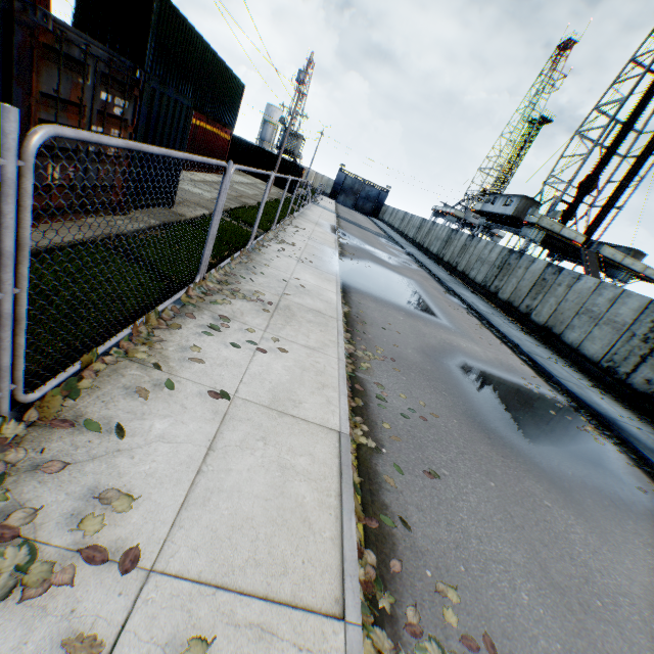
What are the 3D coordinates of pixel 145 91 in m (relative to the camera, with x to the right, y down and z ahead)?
(-3.81, -4.95, 6.87)

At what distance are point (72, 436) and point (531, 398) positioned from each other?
9.50 m

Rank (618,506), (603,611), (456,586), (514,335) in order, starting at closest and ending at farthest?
(456,586) → (603,611) → (618,506) → (514,335)

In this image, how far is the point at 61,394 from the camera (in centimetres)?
280

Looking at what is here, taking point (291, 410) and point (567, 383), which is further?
point (567, 383)

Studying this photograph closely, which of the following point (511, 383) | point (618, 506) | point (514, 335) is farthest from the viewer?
point (514, 335)

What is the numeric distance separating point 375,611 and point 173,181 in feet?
35.3

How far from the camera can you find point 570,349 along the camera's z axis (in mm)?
13914

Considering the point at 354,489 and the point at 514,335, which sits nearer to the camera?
the point at 354,489

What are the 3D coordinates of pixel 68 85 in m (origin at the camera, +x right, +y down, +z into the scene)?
(-4.07, -3.82, 5.16)

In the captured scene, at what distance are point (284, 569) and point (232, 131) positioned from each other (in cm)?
2690

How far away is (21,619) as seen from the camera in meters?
1.68

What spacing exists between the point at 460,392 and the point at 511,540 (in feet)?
11.2

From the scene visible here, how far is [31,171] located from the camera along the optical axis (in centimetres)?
181

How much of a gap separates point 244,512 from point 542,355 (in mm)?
13754

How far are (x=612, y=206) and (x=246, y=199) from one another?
105ft

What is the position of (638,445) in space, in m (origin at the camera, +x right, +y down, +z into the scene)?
(7.57, 2.87, 7.96)

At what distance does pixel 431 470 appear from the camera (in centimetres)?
434

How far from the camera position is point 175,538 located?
2281 mm

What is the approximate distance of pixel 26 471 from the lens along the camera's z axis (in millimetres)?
2275

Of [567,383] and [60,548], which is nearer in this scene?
[60,548]

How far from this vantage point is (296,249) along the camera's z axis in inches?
473

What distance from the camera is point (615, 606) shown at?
3.56 m
